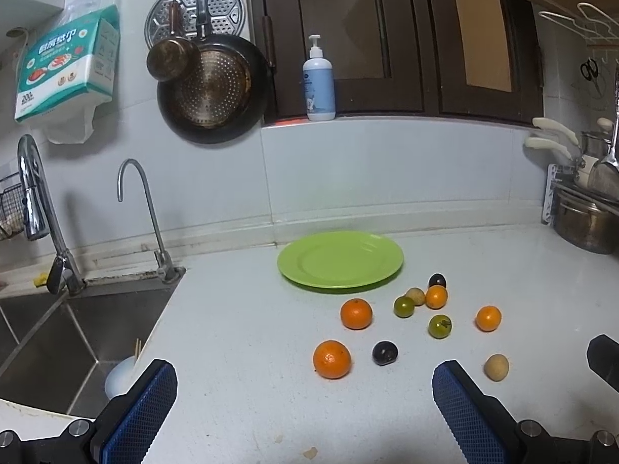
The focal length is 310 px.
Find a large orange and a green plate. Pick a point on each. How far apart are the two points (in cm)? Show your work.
Large orange: at (332, 356), depth: about 30.2 cm
Green plate: at (326, 260), depth: about 55.1 cm
Gap across the image: about 10.6 cm
Depth gap = 55.1 - 30.2 = 24.9 cm
Distance = sqrt(gap across the image^2 + depth gap^2) = sqrt(10.6^2 + 24.9^2) = 27.1 cm
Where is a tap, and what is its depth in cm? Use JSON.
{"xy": [39, 212], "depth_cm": 40.3}
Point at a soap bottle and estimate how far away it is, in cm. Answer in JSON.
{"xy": [318, 71], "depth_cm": 50.6}
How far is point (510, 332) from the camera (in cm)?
33.5
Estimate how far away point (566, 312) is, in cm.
34.3
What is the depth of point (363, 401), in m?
0.285
